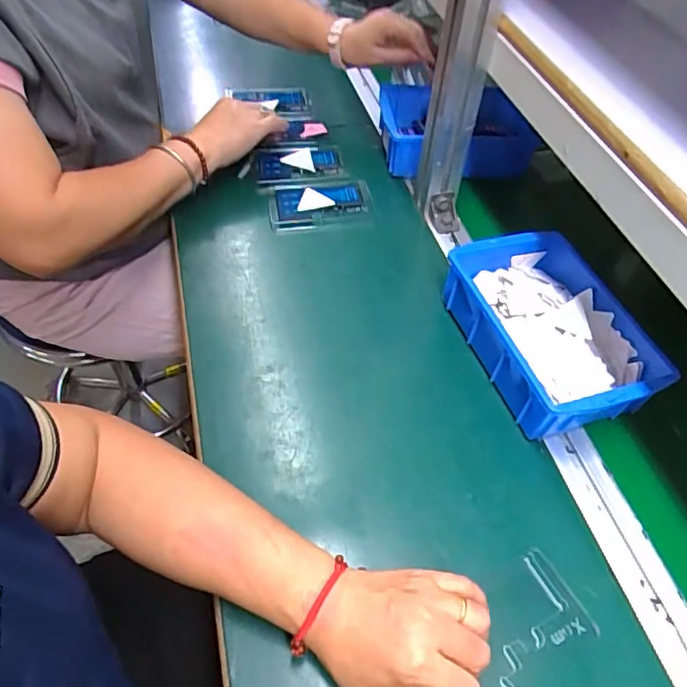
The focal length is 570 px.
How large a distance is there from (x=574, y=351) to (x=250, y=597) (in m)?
0.354

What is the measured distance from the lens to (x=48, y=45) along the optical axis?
1.768 ft

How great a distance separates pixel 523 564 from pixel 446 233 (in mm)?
386

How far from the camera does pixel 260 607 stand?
0.380m

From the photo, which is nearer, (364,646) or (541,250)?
(364,646)

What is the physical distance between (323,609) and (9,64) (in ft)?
1.707

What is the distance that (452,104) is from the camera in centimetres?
58.0

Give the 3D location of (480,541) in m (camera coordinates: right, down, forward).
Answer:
(0.107, 0.155, 0.448)

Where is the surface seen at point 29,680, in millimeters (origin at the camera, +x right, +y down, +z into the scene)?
(-141, 151, 257)

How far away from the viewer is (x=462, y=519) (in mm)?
460

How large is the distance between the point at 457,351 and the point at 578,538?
7.89 inches

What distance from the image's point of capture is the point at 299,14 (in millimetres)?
716

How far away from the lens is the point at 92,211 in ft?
1.766

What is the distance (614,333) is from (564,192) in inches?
11.89

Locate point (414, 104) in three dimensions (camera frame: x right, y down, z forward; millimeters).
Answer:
(94, -316, 743)

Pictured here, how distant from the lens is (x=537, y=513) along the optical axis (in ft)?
1.519

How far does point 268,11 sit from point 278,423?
58.3 centimetres

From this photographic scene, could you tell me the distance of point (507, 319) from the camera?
538 mm

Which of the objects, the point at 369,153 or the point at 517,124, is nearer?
the point at 517,124

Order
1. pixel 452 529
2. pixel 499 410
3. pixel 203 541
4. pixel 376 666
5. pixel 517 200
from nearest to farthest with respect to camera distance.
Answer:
pixel 376 666 → pixel 203 541 → pixel 452 529 → pixel 499 410 → pixel 517 200

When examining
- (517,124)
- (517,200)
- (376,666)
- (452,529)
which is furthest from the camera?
(517,200)

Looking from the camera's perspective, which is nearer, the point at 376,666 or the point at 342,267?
the point at 376,666

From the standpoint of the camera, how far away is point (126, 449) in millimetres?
419
